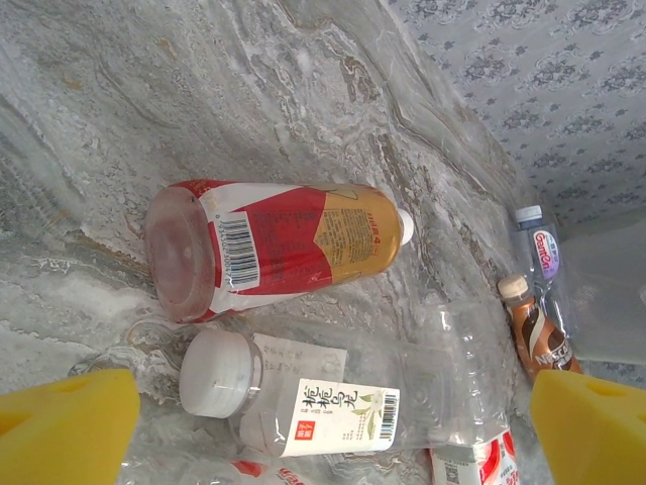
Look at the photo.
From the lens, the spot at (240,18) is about 279 mm away.
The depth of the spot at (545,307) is 535 mm.
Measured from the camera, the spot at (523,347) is 481 mm away.
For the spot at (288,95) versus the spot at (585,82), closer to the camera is the spot at (288,95).
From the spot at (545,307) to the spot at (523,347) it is 88 mm.
